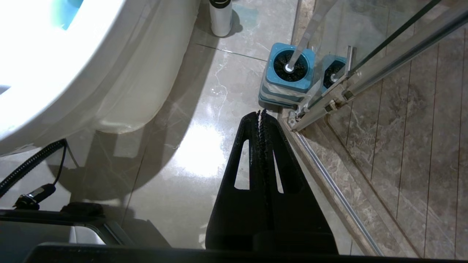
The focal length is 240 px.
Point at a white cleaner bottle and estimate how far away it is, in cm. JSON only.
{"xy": [218, 15], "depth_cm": 61.7}
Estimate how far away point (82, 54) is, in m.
0.264
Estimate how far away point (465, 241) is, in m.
0.618
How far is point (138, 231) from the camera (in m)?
0.608
